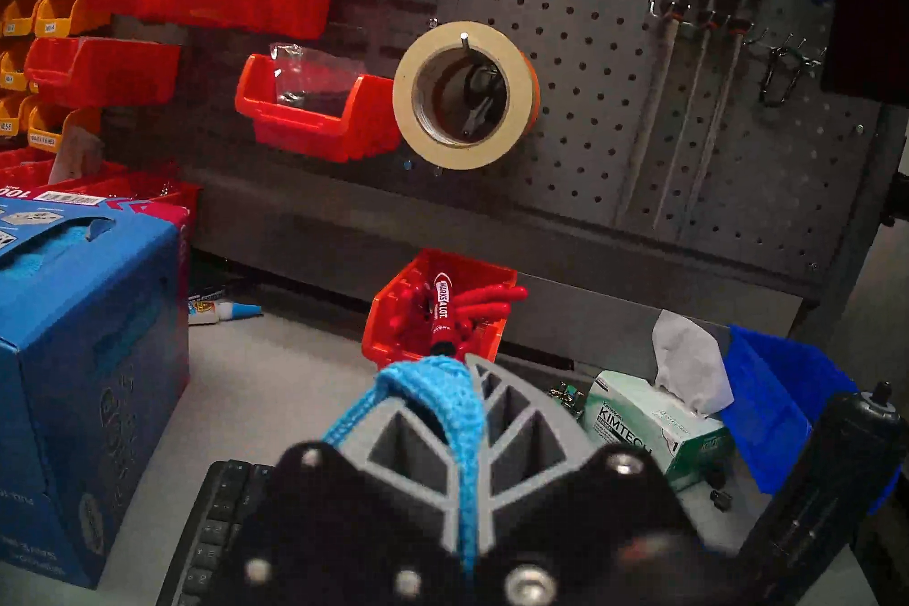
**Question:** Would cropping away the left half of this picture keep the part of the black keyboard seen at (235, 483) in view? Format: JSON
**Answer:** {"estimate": "no"}

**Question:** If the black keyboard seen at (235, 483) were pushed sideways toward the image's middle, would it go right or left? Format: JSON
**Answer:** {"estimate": "right"}

